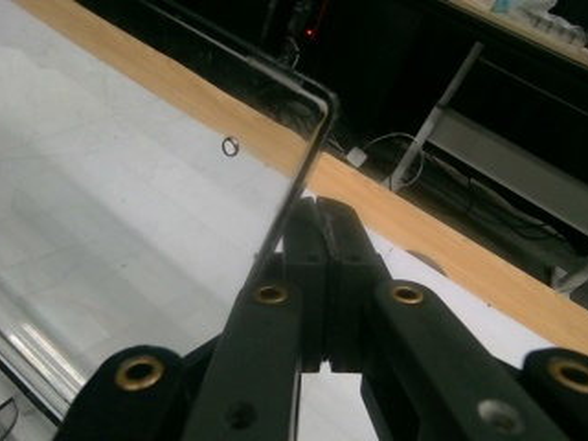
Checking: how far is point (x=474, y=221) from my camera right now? 167.1 centimeters
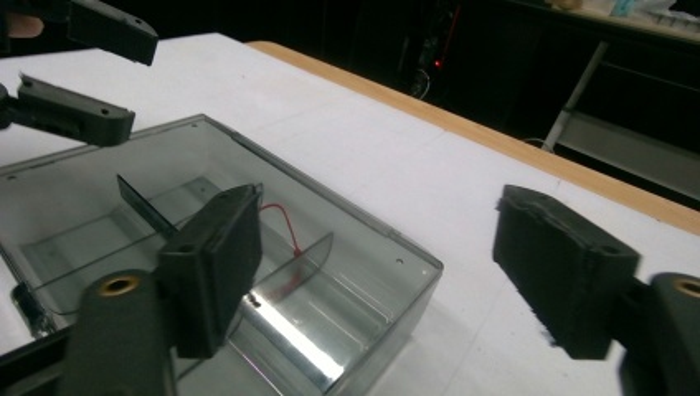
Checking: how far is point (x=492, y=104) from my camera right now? 160.6 centimeters
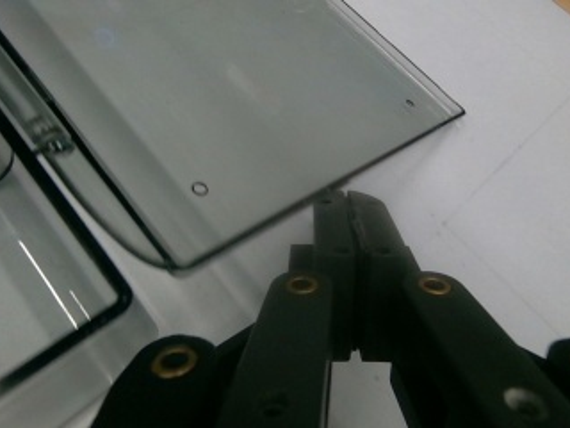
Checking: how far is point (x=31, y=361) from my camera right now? 8.9 centimeters
